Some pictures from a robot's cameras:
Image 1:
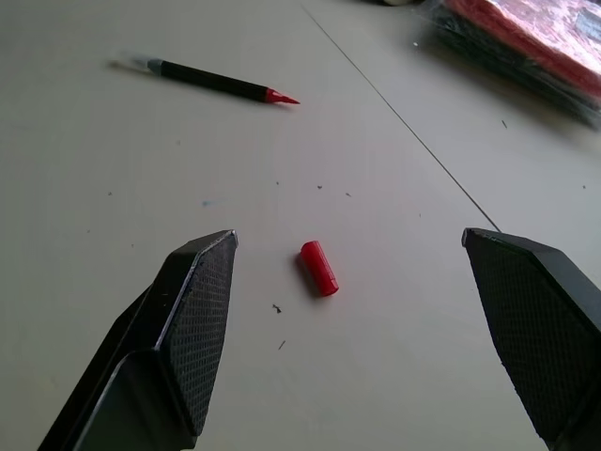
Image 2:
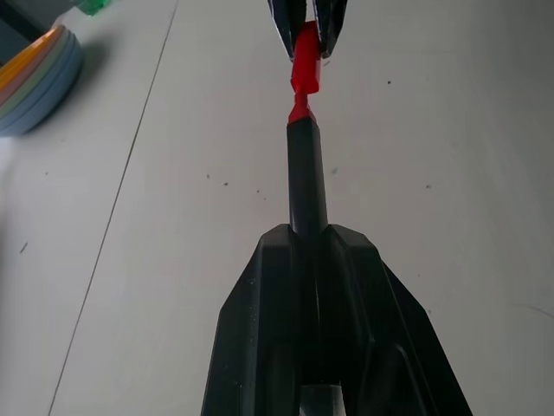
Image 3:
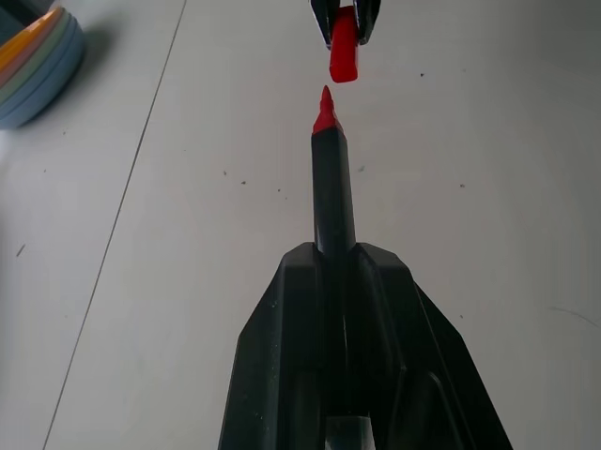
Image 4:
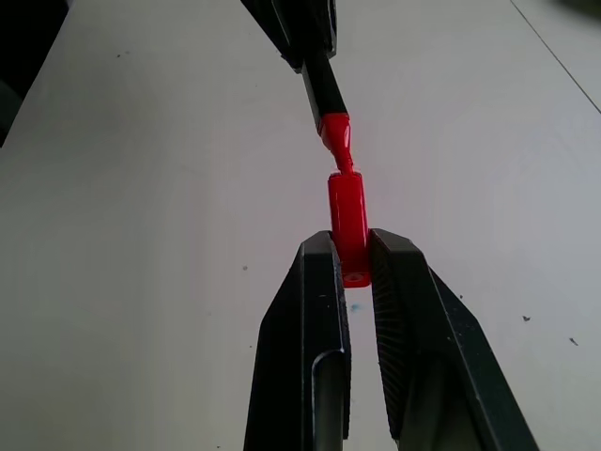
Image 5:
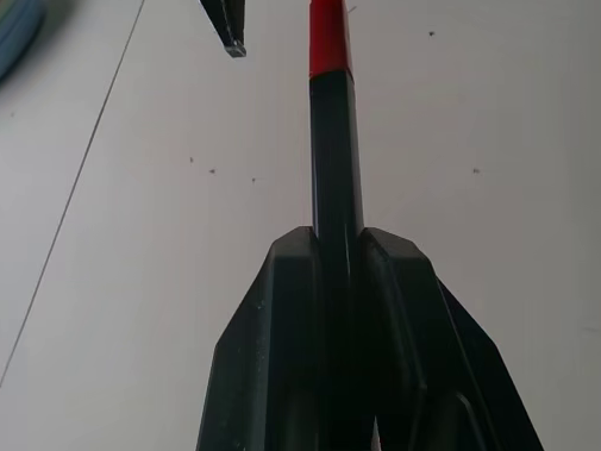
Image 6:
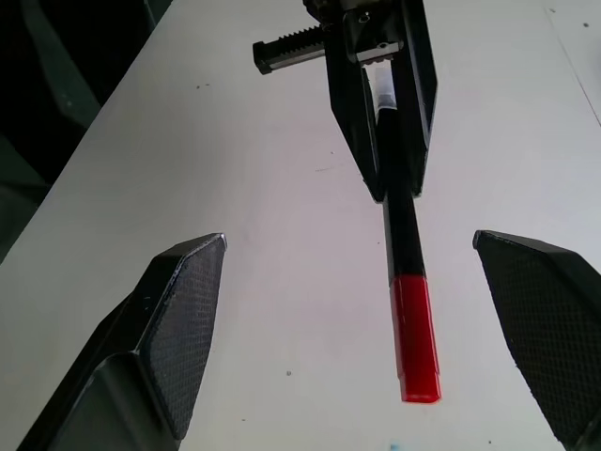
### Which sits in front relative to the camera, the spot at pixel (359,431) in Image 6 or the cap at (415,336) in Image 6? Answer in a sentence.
Comparing how far the spot at pixel (359,431) in Image 6 and the cap at (415,336) in Image 6 are from the camera, the nearer is the cap at (415,336) in Image 6.

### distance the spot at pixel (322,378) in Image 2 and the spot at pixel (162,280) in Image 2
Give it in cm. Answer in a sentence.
The estimated distance from the spot at pixel (162,280) in Image 2 to the spot at pixel (322,378) in Image 2 is 16.5 centimetres.

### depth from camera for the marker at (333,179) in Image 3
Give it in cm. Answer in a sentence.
The estimated depth of the marker at (333,179) in Image 3 from the camera is 10.4 centimetres.

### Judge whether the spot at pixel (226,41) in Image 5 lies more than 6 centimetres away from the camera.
yes

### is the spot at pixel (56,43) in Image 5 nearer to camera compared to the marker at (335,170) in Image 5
no

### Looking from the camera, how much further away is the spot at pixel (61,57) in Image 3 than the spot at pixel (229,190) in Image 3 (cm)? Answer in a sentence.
From the viewpoint, the spot at pixel (61,57) in Image 3 is farther than the spot at pixel (229,190) in Image 3 by approximately 14.7 centimetres.

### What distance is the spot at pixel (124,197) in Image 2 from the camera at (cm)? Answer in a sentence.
The range from the camera to the spot at pixel (124,197) in Image 2 is 27.6 centimetres.

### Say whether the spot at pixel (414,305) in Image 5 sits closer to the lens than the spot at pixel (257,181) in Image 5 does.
yes

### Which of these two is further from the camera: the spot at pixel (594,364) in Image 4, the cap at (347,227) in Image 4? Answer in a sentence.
Looking at the spot at pixel (594,364) in Image 4 and the cap at (347,227) in Image 4, the one further back is the spot at pixel (594,364) in Image 4.

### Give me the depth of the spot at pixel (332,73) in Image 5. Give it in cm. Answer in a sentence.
Along the camera's viewing axis, the spot at pixel (332,73) in Image 5 is 10.9 centimetres out.

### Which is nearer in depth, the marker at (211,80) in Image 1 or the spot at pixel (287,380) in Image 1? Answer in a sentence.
From the camera's viewpoint, the closer of the marker at (211,80) in Image 1 and the spot at pixel (287,380) in Image 1 is the spot at pixel (287,380) in Image 1.

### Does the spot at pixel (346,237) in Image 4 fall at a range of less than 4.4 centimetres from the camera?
no

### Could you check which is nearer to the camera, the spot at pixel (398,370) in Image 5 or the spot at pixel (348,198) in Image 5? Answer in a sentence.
In the depth comparison of the spot at pixel (398,370) in Image 5 and the spot at pixel (348,198) in Image 5, the closer one is the spot at pixel (398,370) in Image 5.

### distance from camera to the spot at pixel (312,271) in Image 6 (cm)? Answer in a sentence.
The spot at pixel (312,271) in Image 6 has a depth from the camera of 19.9 centimetres.

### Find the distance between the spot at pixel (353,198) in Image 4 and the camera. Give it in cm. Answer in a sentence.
The camera is separated from the spot at pixel (353,198) in Image 4 by 10.0 centimetres.

